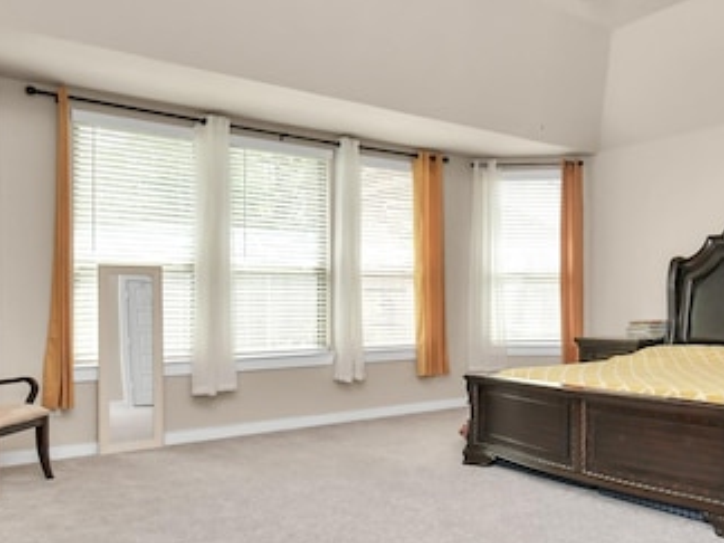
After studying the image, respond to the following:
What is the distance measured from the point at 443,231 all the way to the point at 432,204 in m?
0.31

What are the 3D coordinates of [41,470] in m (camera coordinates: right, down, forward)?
(-1.94, 1.23, 4.69)

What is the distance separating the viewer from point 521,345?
22.3 feet

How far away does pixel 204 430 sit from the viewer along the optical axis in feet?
18.3

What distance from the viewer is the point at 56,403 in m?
4.99

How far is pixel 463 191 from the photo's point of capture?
22.6 feet

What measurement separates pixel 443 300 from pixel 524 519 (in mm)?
3391

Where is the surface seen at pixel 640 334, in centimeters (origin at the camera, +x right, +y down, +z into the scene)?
(236, 53, 581)

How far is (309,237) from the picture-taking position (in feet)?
20.2

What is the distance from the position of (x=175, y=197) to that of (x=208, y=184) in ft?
0.87

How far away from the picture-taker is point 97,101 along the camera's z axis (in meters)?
5.28

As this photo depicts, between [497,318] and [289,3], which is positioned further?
[497,318]

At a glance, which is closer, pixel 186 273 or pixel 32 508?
pixel 32 508

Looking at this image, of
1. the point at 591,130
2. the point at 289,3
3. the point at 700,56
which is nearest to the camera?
the point at 289,3

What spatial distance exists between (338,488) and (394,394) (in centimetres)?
250

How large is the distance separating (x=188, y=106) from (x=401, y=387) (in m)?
2.96

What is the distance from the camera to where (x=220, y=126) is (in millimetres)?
5588

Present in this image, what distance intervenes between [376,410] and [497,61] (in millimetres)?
3114

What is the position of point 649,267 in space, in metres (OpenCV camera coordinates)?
(2.62, -0.04, 6.25)

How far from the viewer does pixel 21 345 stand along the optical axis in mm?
5031

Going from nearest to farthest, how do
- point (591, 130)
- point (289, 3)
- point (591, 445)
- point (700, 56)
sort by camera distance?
point (591, 445), point (289, 3), point (700, 56), point (591, 130)

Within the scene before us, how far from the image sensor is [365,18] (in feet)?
15.4
